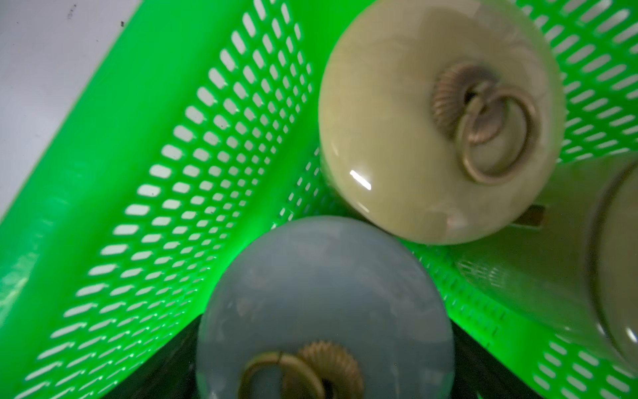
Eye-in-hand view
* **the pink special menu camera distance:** Not found.
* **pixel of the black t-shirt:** Black t-shirt not visible.
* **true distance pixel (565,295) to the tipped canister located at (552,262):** 11 millimeters.
